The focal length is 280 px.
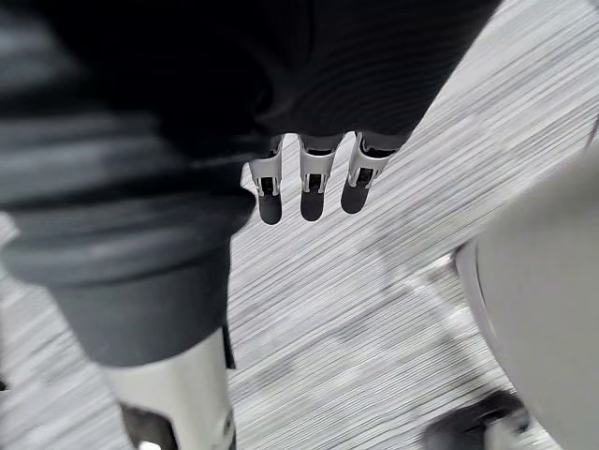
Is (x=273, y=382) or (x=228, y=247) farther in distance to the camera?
(x=273, y=382)

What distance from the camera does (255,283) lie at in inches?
24.35

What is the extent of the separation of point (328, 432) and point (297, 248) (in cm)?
35.1

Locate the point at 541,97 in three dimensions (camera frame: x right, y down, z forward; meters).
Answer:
(0.442, -0.245, 0.494)

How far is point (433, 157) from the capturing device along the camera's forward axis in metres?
0.535

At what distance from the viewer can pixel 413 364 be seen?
504 millimetres

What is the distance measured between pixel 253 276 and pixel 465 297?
16.01 inches

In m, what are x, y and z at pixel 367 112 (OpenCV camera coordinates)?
(0.019, -0.031, 0.072)

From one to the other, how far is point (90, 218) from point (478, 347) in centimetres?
58.6

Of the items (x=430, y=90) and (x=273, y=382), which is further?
(x=273, y=382)

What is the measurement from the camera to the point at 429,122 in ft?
1.783

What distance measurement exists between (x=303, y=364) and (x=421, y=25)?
23.20 inches

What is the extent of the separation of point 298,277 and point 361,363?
20.1 cm

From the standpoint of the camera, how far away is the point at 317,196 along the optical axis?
0.176 m

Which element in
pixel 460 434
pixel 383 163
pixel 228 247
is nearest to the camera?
pixel 228 247

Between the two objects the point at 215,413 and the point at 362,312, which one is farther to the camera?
the point at 362,312

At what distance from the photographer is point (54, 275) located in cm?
5.0

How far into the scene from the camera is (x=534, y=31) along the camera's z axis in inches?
20.00

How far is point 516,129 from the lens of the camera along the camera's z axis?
1.640ft

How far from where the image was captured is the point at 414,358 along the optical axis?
1.654 ft

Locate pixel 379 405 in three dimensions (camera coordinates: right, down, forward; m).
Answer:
(0.161, 0.304, 0.512)

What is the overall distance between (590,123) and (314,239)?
0.511m

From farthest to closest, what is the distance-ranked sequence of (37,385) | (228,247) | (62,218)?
(37,385) > (228,247) > (62,218)
